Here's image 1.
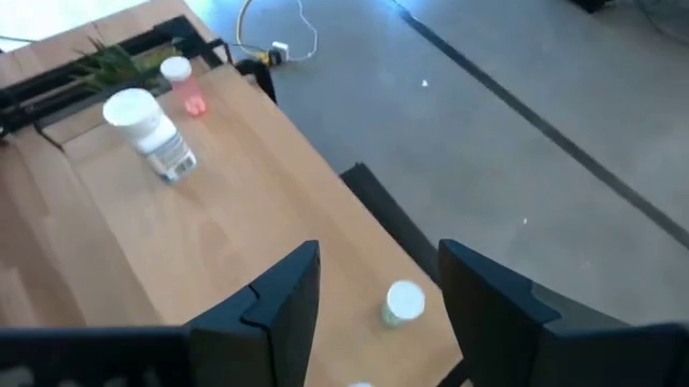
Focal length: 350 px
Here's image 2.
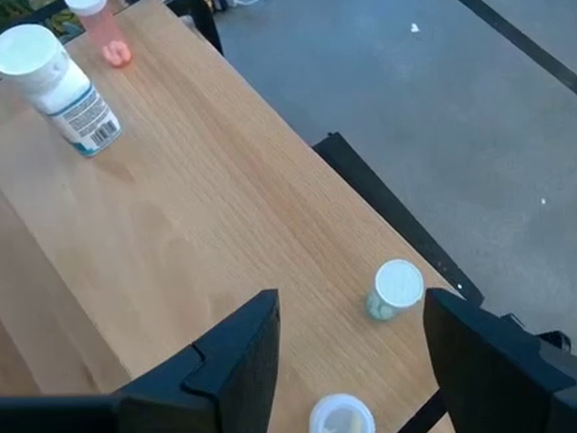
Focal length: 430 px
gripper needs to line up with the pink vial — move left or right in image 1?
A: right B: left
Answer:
B
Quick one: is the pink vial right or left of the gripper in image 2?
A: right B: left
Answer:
B
